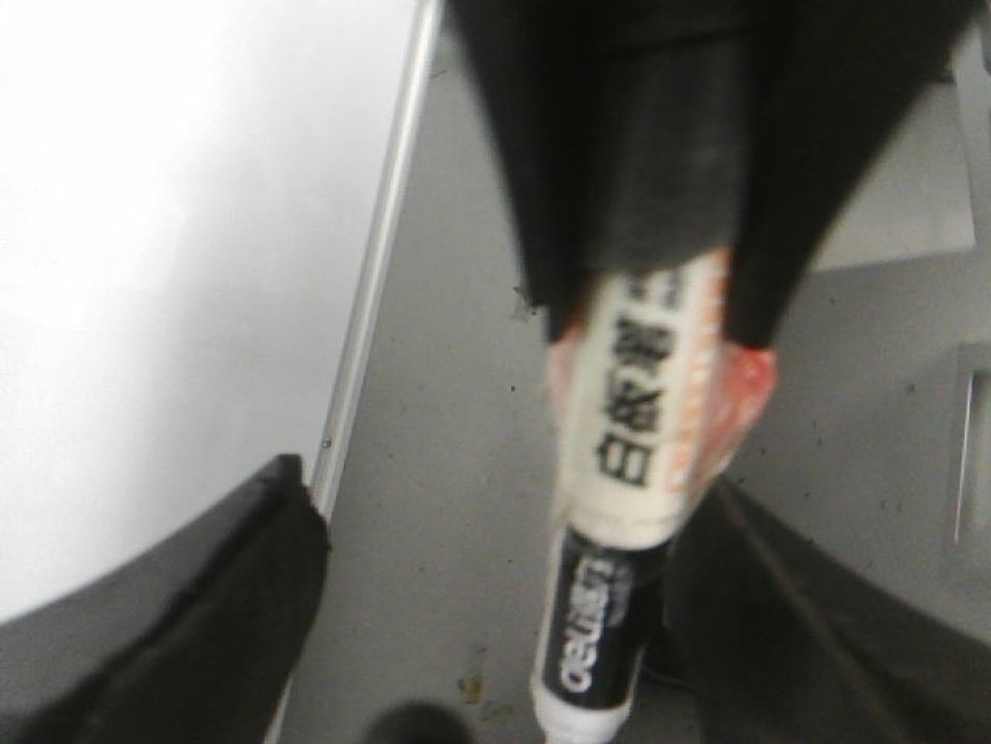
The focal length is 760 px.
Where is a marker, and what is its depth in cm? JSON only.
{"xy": [644, 357], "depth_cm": 8.0}
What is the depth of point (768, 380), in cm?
9.8
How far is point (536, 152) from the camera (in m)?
0.070
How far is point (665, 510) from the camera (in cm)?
8.9
